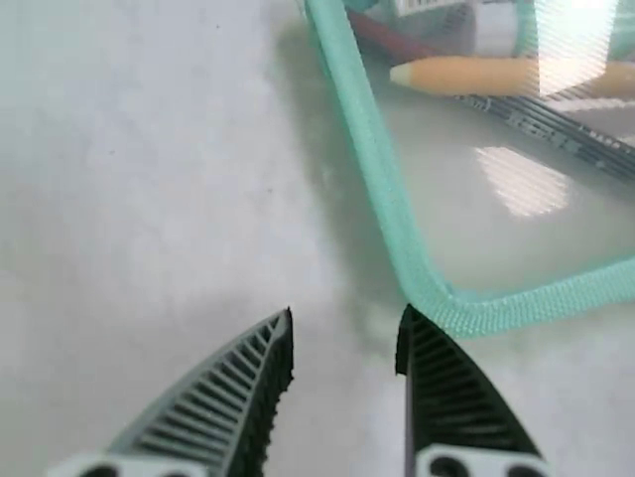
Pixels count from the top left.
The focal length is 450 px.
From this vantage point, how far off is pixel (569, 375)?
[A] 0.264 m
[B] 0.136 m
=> [B]
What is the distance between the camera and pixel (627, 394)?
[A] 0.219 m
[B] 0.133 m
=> [B]
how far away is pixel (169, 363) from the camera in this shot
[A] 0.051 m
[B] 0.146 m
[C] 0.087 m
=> [B]
